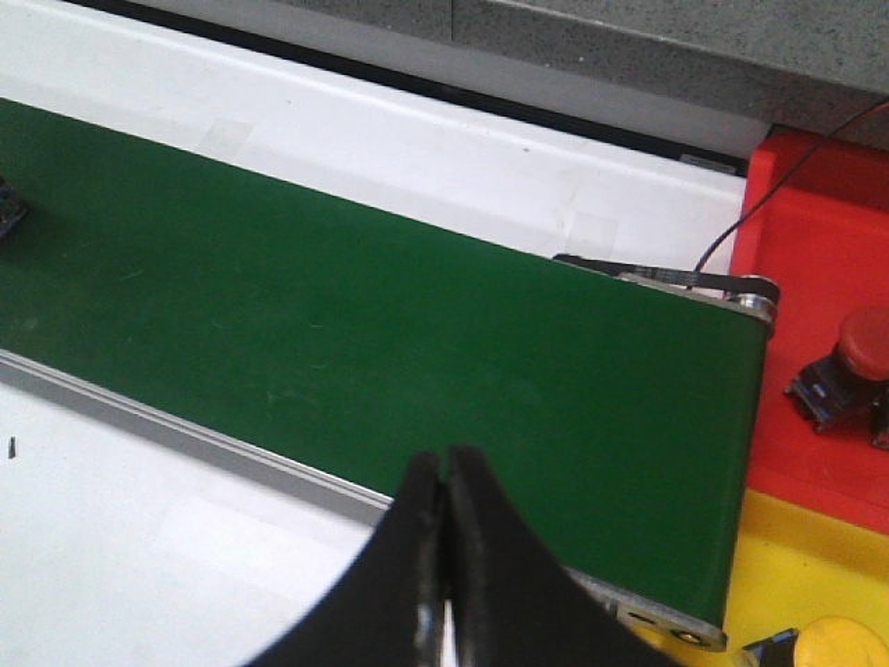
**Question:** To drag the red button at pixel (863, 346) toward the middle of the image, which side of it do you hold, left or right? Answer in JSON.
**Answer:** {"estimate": "left"}

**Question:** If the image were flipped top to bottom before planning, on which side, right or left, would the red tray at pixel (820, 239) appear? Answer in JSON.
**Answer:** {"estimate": "right"}

